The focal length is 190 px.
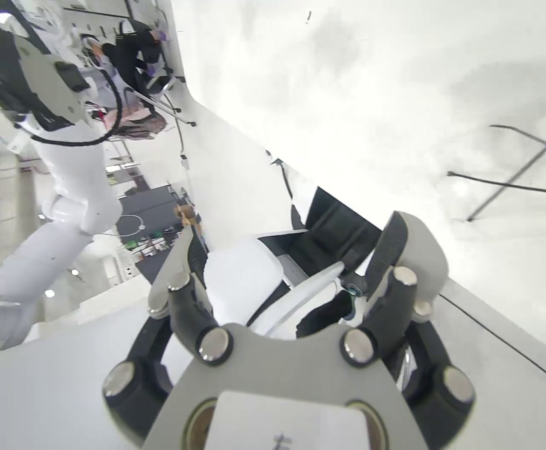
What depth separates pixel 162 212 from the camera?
13.837 ft

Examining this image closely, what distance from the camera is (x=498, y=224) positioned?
0.185 metres

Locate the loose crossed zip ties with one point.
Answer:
(502, 184)

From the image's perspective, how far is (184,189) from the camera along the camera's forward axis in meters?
4.353

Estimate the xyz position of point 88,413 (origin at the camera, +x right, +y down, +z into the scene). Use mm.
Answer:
(-264, 267, 245)

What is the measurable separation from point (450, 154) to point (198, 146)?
2963 mm

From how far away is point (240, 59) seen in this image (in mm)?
365

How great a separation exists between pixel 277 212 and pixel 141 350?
170.9 centimetres

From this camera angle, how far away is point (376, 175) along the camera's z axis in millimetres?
258

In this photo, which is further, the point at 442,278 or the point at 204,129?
the point at 204,129

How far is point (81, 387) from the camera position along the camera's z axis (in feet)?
0.849

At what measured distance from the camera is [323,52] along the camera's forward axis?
24.6cm

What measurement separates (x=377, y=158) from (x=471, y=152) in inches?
3.54

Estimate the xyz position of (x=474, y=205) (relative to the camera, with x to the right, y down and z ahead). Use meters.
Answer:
(0.188, -0.005, 0.193)

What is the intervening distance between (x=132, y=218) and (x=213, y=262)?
470.8 centimetres

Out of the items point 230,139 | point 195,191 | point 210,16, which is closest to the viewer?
point 210,16

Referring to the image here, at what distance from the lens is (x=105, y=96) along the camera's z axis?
1908mm

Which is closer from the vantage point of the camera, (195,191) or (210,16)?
(210,16)
